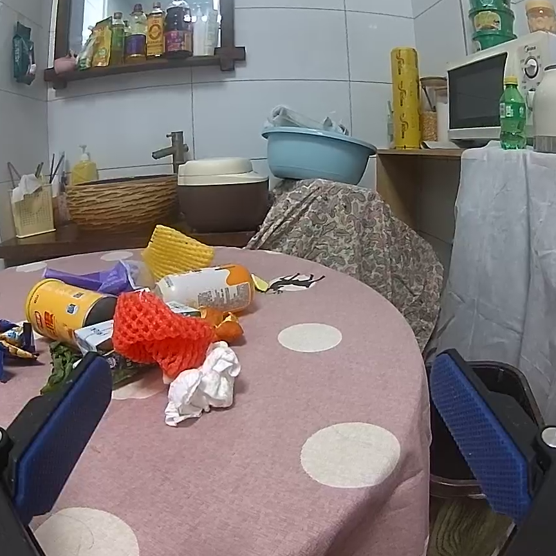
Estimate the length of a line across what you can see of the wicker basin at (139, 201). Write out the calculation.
Actual size ~ 14.2 cm
Edge pixels: (120, 178), (125, 230)
Size in pixels = sqrt((125 - 120)**2 + (230 - 178)**2) = 52 px
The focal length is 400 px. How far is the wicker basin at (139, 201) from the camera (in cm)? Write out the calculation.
Distance = focal length * actual size / size in pixels = 400 * 14.2 / 52 = 109.2 cm
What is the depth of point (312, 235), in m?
1.025
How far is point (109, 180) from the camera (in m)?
1.297
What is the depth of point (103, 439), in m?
0.252
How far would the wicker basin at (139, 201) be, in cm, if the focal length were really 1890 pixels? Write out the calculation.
Distance = focal length * actual size / size in pixels = 1890 * 14.2 / 52 = 516.1 cm
